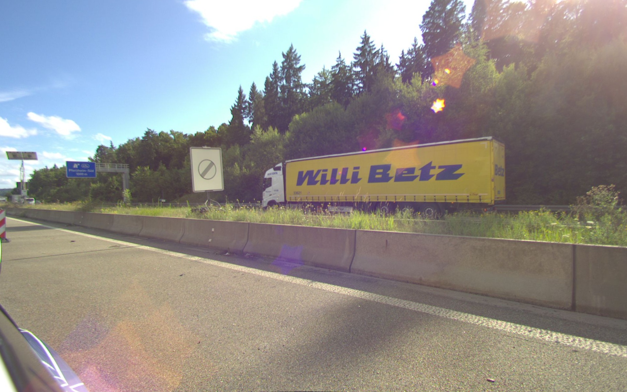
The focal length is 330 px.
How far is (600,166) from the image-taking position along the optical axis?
67.3 ft

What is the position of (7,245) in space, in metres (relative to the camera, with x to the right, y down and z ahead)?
(-10.68, 1.75, 11.57)

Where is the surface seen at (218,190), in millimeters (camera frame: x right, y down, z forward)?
(-3475, -167, 12604)

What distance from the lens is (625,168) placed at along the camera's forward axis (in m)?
18.6

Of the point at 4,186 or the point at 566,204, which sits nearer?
the point at 4,186

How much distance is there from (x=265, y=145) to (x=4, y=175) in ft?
97.4

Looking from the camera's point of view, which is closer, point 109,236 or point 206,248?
point 206,248

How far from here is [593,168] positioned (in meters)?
20.0

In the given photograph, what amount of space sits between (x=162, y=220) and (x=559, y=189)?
2393 centimetres

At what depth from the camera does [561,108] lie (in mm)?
20801

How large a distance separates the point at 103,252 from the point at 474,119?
24.3 metres

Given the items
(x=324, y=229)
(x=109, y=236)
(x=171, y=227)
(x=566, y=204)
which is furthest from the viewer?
(x=566, y=204)

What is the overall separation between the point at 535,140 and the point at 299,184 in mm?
13936

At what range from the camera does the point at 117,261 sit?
809 cm

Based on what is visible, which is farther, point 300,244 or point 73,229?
point 73,229

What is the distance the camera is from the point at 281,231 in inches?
319

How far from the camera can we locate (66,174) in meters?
60.5

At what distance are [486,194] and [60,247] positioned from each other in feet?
56.0

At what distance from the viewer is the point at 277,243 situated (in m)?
8.15

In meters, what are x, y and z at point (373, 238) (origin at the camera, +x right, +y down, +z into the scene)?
(1.28, 0.83, 6.38)

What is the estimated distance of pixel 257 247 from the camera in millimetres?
8482

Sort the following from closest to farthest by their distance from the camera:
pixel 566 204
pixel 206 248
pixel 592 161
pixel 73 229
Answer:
pixel 206 248, pixel 73 229, pixel 592 161, pixel 566 204

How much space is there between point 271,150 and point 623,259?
37.8 m
